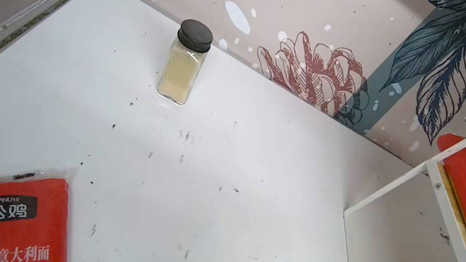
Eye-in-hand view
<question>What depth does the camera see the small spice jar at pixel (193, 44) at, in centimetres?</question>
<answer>The depth is 36.2 cm.</answer>
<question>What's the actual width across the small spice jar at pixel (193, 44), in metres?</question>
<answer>Approximately 0.041 m.</answer>
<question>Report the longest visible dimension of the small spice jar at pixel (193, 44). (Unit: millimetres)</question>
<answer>I'd guess 107 mm.</answer>
